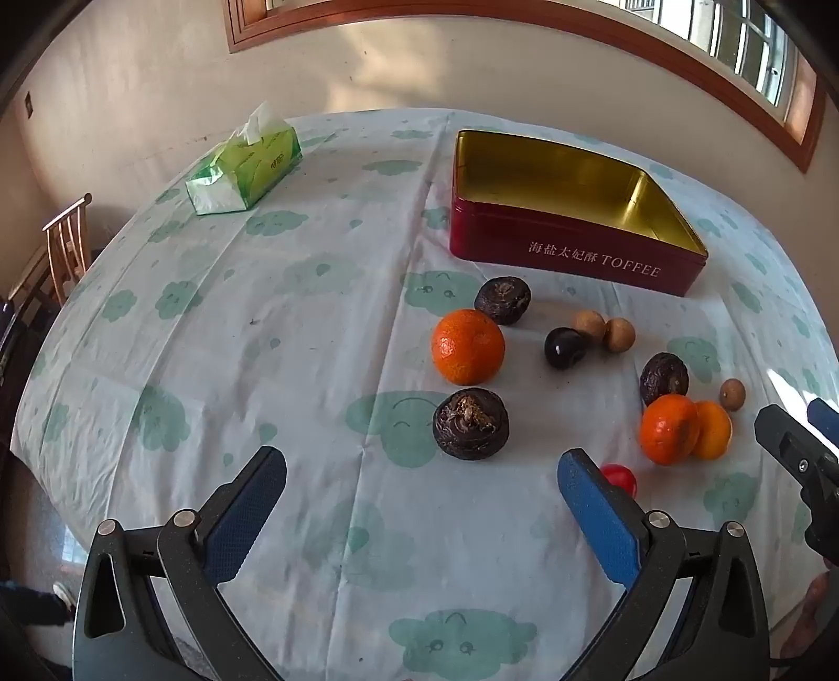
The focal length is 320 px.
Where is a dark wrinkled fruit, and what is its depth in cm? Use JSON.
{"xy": [470, 424], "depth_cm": 14.6}
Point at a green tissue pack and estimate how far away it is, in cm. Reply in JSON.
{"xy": [237, 173], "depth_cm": 26.2}
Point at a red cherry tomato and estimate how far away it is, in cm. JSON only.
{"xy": [616, 474], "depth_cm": 12.8}
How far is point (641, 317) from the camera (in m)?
0.212
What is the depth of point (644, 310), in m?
0.215
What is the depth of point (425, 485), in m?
0.153
